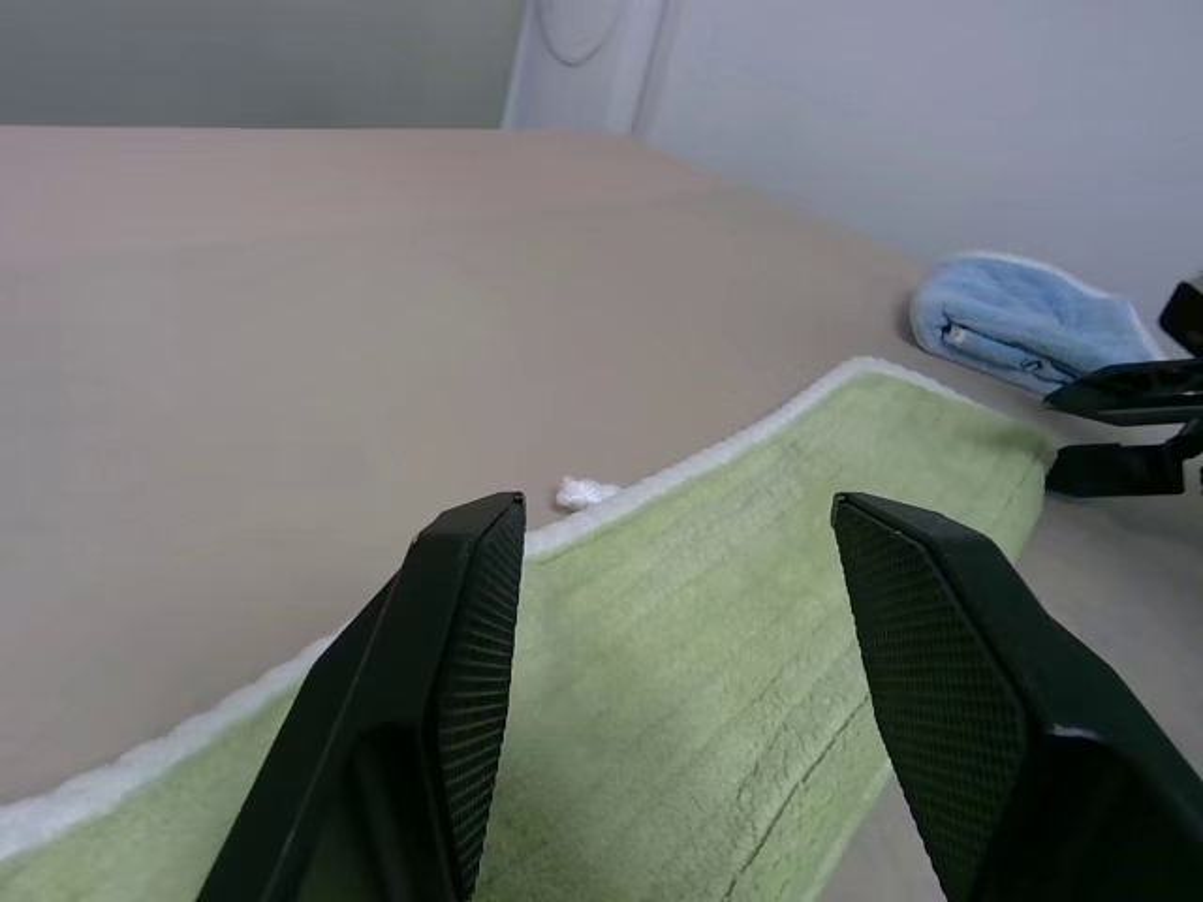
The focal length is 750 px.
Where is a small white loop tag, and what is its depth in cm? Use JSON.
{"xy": [585, 495], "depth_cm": 25.6}
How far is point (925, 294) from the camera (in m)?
0.487
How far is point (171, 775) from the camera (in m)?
0.150
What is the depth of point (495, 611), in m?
0.081
